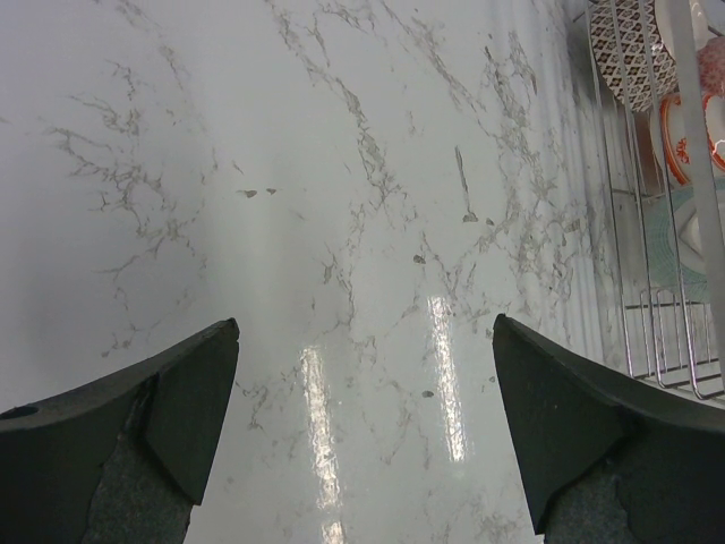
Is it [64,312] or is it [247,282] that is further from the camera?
[247,282]

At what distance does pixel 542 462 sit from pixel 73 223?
0.750 ft

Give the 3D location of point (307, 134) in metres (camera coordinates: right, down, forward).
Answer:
(-0.040, -0.090, 0.287)

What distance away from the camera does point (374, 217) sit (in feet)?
1.001

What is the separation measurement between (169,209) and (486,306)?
0.235m

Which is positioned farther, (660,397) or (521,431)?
(521,431)

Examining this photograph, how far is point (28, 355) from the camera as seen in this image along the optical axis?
0.202 meters

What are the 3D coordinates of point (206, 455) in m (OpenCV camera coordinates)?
(-0.045, 0.050, 0.122)

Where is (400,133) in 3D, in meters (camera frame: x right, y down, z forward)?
(0.023, -0.102, 0.325)

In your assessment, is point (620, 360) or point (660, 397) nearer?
point (660, 397)

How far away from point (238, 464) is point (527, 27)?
438mm

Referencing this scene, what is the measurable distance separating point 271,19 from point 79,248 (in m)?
0.184

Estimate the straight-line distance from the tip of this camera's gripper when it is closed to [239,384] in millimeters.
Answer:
128

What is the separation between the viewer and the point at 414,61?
0.340 metres

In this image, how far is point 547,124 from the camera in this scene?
1.353 ft

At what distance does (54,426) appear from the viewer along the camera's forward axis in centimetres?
6.5

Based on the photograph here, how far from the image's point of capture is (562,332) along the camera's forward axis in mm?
387

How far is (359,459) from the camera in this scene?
278 mm

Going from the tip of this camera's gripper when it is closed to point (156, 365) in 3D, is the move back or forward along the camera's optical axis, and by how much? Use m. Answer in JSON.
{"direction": "back", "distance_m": 0.047}

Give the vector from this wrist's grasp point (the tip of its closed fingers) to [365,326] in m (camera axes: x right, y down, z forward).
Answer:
(-0.001, 0.016, 0.142)

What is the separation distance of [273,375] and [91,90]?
7.11 inches

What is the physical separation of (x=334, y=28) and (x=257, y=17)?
5.5cm

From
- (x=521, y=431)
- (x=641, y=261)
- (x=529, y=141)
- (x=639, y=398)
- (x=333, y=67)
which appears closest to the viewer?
(x=639, y=398)

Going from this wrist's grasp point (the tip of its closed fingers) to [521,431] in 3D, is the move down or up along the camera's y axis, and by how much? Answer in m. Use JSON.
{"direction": "down", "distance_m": 0.025}

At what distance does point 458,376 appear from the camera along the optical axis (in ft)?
1.065

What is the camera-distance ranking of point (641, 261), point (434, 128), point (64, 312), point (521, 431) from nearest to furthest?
point (521, 431) < point (64, 312) < point (434, 128) < point (641, 261)

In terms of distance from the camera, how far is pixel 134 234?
9.05 inches
